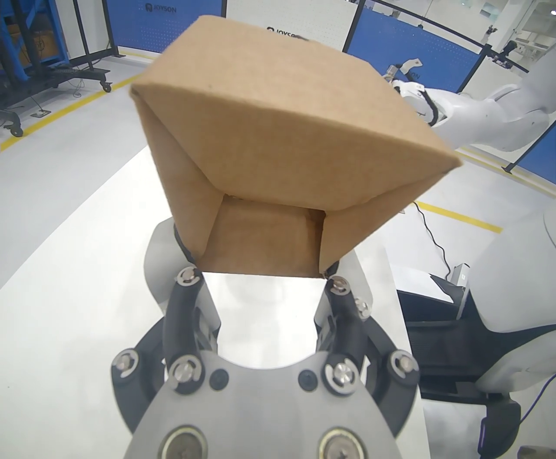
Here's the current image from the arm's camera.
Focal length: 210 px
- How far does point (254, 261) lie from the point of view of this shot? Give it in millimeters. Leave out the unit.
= 111
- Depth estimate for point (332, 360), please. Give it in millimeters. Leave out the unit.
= 61
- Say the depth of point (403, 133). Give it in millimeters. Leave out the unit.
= 49
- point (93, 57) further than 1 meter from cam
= Yes.
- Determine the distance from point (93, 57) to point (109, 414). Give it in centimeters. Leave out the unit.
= 377.0
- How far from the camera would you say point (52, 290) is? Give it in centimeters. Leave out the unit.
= 25.6
